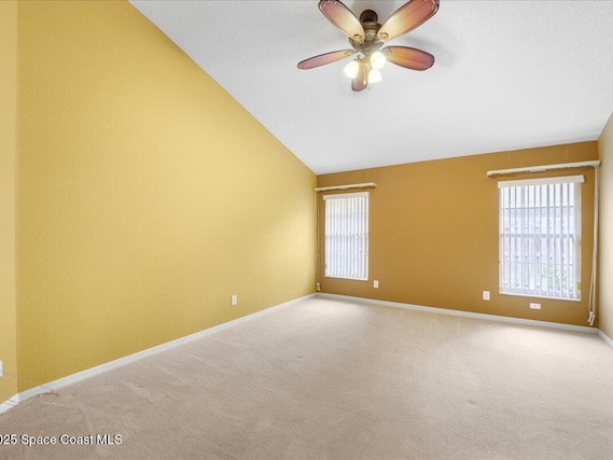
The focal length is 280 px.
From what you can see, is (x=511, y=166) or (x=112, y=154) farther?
(x=511, y=166)

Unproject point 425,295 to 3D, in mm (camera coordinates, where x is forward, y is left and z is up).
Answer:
(4267, -1891, -1040)

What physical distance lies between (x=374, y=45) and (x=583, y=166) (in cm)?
313

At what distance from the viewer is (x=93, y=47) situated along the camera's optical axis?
8.26ft

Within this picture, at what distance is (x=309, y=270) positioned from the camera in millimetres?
5223

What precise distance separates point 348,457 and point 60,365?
234 cm

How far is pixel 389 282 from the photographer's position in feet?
15.1

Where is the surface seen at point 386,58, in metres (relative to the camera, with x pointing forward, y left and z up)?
(2.25, -0.67, 1.42)

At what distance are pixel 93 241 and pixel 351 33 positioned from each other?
2.73 metres

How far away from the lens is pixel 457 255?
13.2 feet

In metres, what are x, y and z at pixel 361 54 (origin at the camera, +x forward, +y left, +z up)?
(2.48, -0.51, 1.60)

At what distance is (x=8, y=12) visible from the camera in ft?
6.69

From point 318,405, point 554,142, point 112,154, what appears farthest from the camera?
point 554,142

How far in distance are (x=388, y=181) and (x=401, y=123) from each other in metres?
1.24

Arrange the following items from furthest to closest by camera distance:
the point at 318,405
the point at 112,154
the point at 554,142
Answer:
1. the point at 554,142
2. the point at 112,154
3. the point at 318,405

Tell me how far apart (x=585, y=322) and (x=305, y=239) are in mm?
4066

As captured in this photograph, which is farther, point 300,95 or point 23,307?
point 300,95

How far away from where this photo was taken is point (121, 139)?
2684 millimetres

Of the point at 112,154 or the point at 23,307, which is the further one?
the point at 112,154

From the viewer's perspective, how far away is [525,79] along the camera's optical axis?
256cm

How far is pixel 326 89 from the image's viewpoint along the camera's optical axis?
3225 mm

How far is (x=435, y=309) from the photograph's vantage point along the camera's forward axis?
417cm

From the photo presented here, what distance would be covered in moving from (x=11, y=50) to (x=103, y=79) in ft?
1.93
